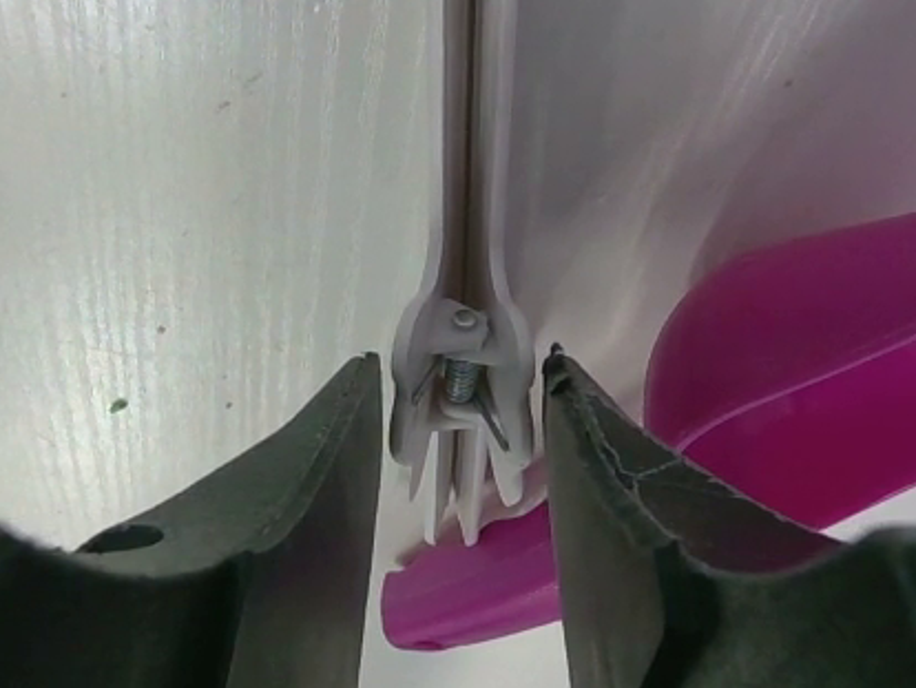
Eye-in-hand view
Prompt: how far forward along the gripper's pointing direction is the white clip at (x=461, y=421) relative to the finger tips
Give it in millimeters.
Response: Only counting the approach direction, the white clip at (x=461, y=421) is forward of the fingertip plane by 7 mm.

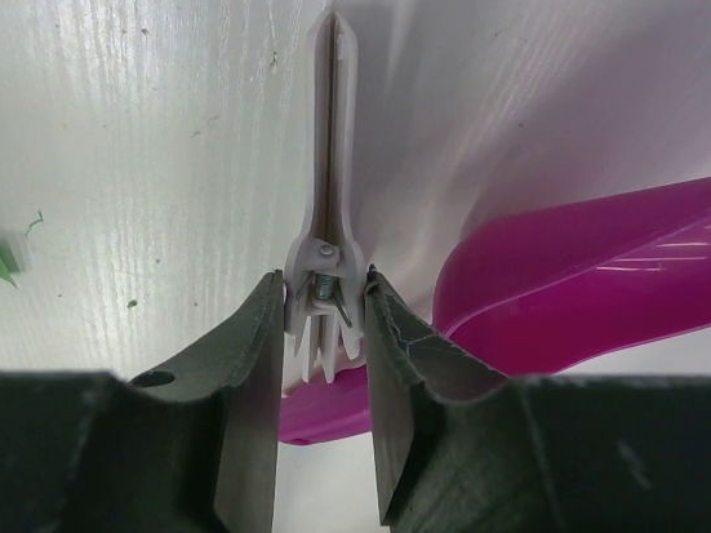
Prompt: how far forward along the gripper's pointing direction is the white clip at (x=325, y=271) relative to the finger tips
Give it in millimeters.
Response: Only counting the approach direction, the white clip at (x=325, y=271) is forward of the fingertip plane by 5 mm.

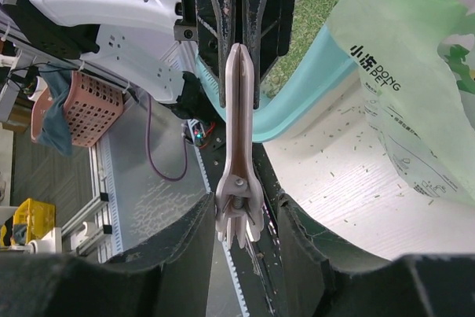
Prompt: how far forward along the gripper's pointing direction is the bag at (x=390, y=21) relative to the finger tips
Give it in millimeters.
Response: Only counting the approach direction, the bag at (x=390, y=21) is forward of the fingertip plane by 213 mm.

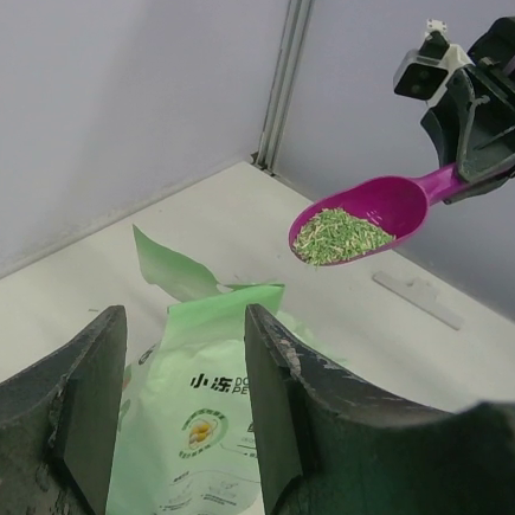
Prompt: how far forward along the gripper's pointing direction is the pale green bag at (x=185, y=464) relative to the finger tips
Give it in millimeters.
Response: Only counting the approach direction, the pale green bag at (x=185, y=464) is forward of the fingertip plane by 25 mm.

